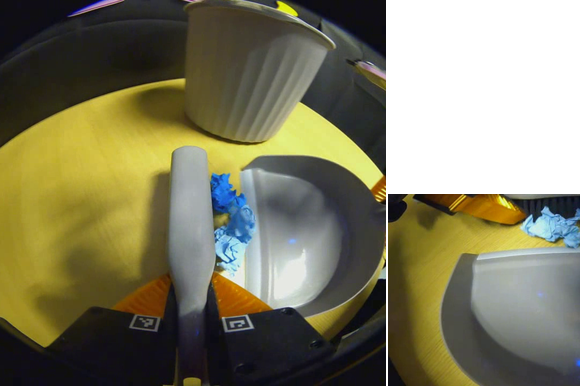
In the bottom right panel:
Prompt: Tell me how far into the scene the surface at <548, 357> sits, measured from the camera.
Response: Approx. 139 millimetres.

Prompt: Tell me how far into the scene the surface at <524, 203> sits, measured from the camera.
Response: Approx. 180 millimetres.

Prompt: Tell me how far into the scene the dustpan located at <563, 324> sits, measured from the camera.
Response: Approx. 146 millimetres.

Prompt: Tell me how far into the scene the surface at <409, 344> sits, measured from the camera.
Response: Approx. 226 millimetres.

